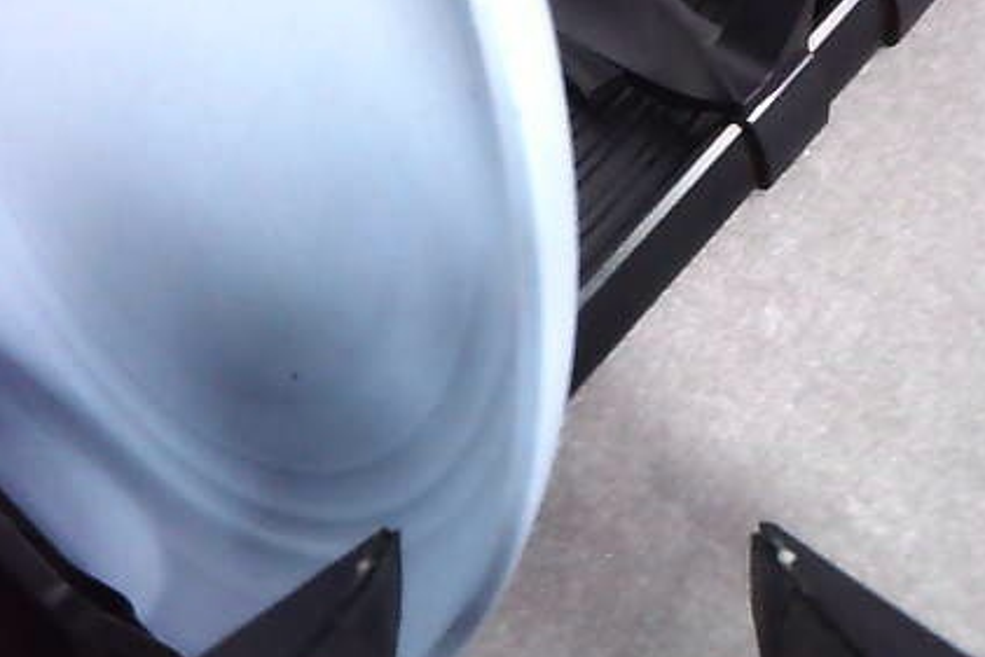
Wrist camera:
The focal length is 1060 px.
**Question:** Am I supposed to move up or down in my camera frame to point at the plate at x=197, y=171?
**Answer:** Up

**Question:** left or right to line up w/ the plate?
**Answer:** Left

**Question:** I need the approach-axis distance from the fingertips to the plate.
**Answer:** 32 millimetres

